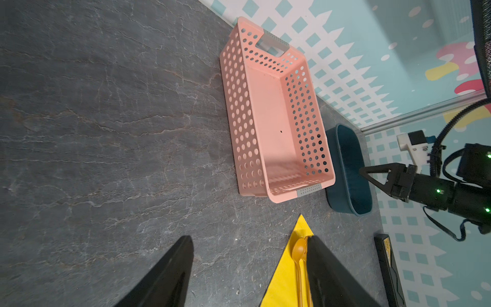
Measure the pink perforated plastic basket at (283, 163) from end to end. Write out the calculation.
Actual size ≈ 29.7 cm
Edge pixels: (250, 21), (290, 199)
Apparent size = √((290 - 250)² + (199 - 21)²) = 182 px
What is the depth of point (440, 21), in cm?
41.9
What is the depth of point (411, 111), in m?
0.74
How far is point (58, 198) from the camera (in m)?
0.17
